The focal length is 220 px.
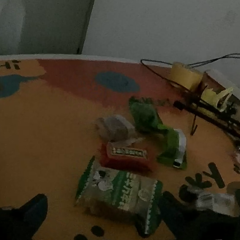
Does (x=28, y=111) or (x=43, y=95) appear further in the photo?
(x=43, y=95)

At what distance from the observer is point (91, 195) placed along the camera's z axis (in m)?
0.177

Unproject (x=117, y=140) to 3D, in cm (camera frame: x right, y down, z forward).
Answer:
(-0.3, 2.3, 25.6)

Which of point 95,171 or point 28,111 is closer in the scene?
point 95,171

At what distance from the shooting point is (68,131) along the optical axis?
0.269 m

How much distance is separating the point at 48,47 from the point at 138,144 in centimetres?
178.2

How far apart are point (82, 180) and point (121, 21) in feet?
4.650

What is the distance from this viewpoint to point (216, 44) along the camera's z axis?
2.741ft

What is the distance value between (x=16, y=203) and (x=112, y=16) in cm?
156.9

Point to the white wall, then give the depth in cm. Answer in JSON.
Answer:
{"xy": [211, 6], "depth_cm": 82.4}

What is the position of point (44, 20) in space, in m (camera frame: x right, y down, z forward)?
(-0.604, -0.842, 1.631)

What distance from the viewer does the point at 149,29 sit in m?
1.182

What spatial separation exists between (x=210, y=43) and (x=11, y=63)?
0.797m

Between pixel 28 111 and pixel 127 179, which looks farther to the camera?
pixel 28 111

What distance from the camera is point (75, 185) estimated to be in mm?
204

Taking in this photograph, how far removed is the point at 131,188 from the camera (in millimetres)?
193

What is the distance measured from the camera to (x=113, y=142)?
248mm

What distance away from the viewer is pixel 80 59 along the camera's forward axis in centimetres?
48.5
